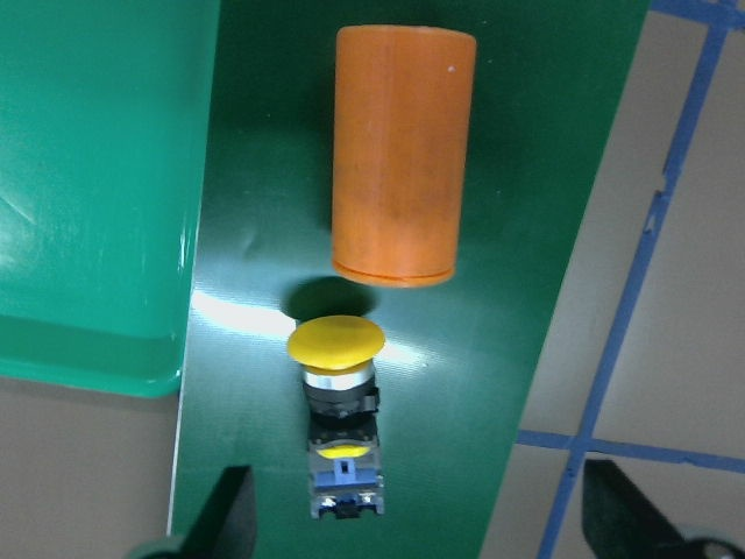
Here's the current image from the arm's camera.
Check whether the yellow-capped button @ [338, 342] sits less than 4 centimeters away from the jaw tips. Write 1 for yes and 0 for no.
0
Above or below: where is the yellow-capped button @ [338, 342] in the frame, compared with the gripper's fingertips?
above
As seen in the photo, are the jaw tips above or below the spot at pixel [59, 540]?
above
